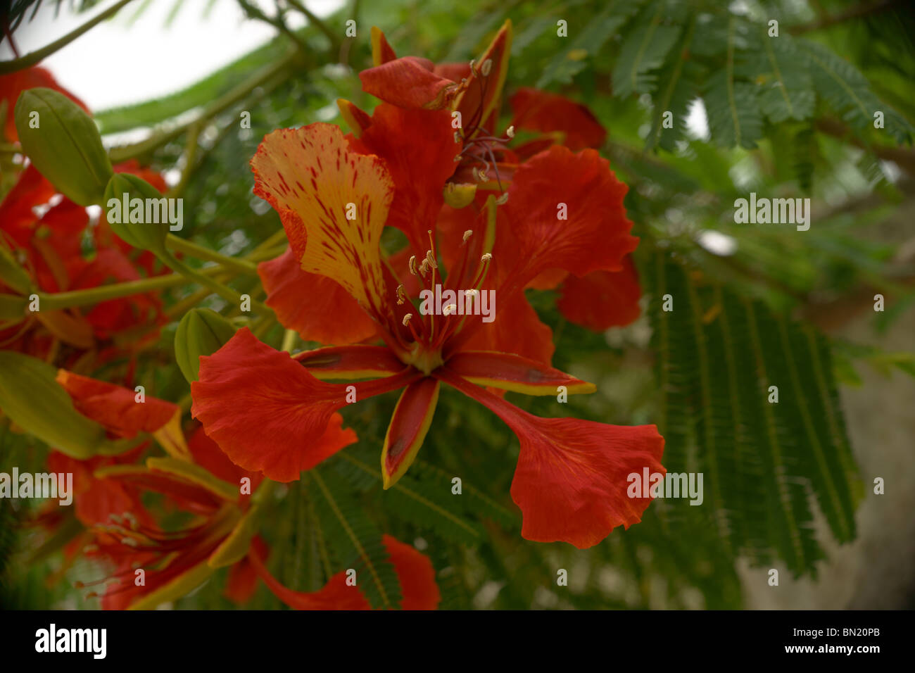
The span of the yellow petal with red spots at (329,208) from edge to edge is 2.7 cm.
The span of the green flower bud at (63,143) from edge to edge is 1.9 cm.
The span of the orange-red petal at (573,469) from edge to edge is 3.1 cm.
